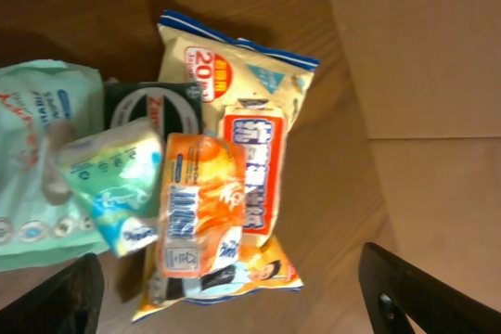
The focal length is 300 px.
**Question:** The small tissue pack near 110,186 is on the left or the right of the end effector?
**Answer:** left

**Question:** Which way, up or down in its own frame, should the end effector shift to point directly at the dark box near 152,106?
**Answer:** up

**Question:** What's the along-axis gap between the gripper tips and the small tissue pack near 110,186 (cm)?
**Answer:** roughly 6.5 cm

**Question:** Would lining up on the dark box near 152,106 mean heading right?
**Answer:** no

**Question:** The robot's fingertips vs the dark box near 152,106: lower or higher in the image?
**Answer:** lower

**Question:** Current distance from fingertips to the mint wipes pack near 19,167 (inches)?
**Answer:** roughly 5.2 in

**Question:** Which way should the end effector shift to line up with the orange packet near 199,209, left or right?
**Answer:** left

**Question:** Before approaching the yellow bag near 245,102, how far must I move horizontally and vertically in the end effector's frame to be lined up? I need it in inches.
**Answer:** 0.6 in to the right / 0.9 in up

